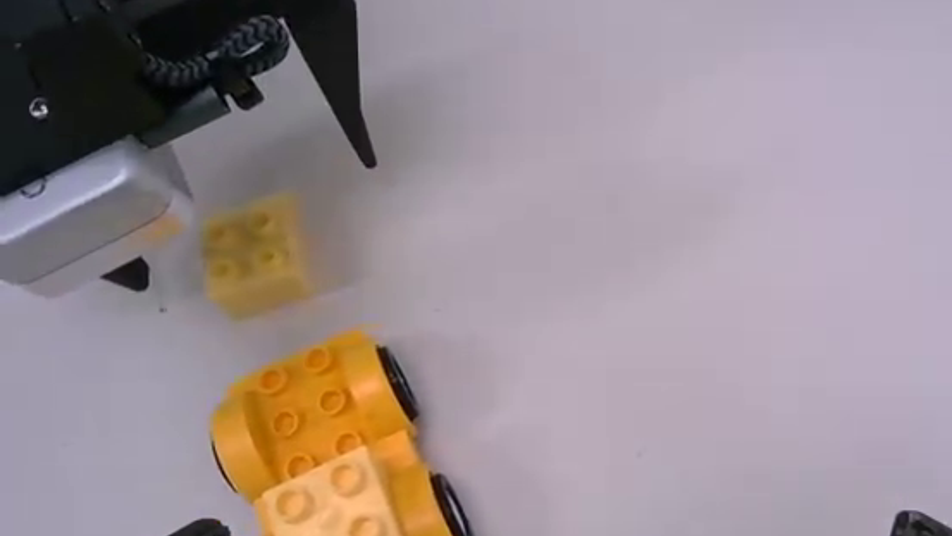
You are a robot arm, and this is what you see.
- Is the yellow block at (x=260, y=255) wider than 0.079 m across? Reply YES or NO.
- NO
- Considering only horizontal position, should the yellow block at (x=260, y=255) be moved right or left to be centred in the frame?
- Right
